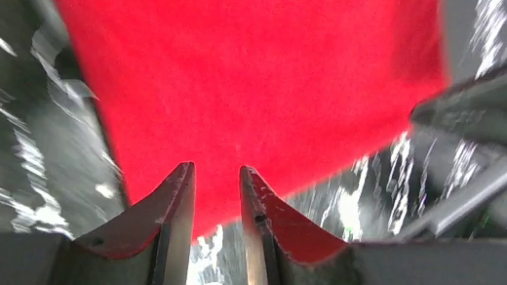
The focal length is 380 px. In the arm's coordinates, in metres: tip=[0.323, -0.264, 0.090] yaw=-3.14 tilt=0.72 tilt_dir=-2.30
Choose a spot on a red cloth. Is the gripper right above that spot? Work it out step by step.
Red cloth: at (253, 26)
Spot straight below the gripper: (152, 120)
Error right in the picture ≈ 0.060 m
Error up in the picture ≈ 0.048 m
Picture right, in the arm's axes = (cos(yaw), sin(yaw)) = (cos(-3.14), sin(-3.14)) = (-1.000, -0.002)
Picture up, in the arm's axes = (-sin(yaw), cos(yaw)) = (0.002, -1.000)
Move = error right × picture right + error up × picture up = 0.060 × (-1.000, -0.002) + 0.048 × (0.002, -1.000) = (-0.060, -0.048) m
New position = tip + move = (0.323, -0.264) + (-0.060, -0.048) = (0.263, -0.312) m
Length of the move = √((-0.060)² + (-0.048)²) = 0.077 m
Lined up (within 0.02 m)? 0.077 ≥ 0.02, so no
